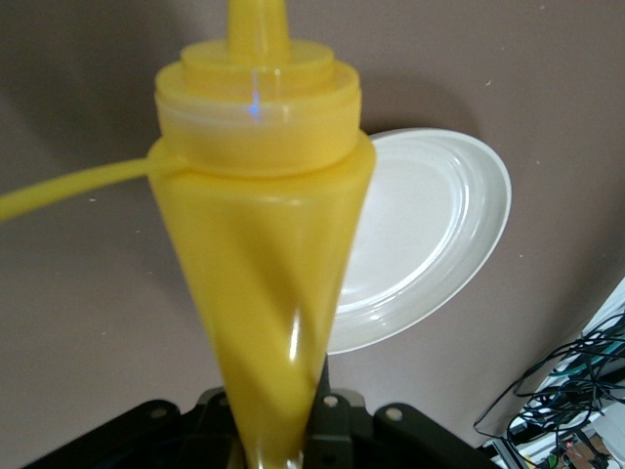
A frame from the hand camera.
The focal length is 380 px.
Range to point (191, 38)? 15.6 centimetres
Which is closest to the camera between point (84, 415) and point (61, 104)? Point (61, 104)
Estimate the camera's range to point (489, 211). 27.1 centimetres
What depth does the camera see point (161, 174) at? 12.1 centimetres
What is the distance between point (161, 174) and point (61, 104), measured point to point? 7.5 centimetres
Please determine how far apart point (147, 340) and point (84, 415) are. 10.1 centimetres
